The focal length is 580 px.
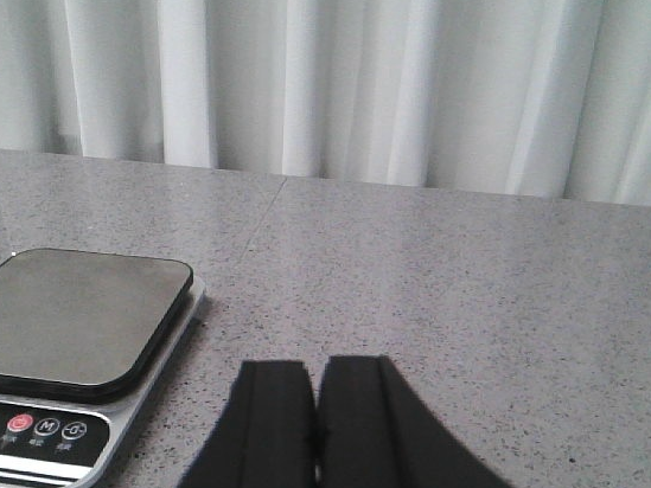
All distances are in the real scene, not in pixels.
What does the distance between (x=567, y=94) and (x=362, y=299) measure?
14.52 inches

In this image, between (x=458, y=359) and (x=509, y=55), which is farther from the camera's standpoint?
(x=509, y=55)

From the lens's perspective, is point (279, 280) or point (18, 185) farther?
point (18, 185)

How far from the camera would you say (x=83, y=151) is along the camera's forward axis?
743mm

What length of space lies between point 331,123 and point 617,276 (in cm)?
35.2

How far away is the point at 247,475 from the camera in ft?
0.252

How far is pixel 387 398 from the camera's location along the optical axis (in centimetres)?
9.6

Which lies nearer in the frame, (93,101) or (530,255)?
(530,255)

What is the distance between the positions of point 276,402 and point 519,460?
278mm

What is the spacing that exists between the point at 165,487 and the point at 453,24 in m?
0.551

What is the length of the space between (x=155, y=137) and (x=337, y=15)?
288mm

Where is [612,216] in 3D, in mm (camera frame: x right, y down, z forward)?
(310, -30, 651)

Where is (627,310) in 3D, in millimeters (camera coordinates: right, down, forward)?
(239, 53, 477)

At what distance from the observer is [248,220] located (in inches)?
23.11

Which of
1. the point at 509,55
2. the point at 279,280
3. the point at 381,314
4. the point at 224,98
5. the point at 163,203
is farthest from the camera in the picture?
the point at 224,98

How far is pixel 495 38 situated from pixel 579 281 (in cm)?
29.3

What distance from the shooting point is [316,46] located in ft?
2.149

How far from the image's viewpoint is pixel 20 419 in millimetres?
298

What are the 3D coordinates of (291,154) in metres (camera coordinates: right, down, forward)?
(-0.042, -0.110, 0.717)

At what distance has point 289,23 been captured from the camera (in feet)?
2.100

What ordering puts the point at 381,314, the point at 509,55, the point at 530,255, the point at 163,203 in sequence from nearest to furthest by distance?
the point at 381,314 < the point at 530,255 < the point at 163,203 < the point at 509,55

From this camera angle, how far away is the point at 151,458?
31.1cm

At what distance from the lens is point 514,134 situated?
688 millimetres
